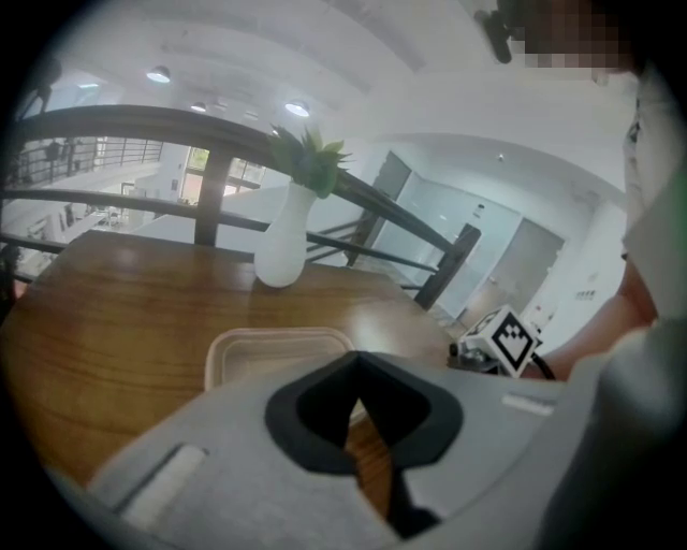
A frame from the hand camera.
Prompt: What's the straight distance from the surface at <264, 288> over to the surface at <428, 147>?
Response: 456.0 cm

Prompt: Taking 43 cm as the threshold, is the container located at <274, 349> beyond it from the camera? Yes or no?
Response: no

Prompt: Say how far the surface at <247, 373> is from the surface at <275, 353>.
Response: 4.2 cm

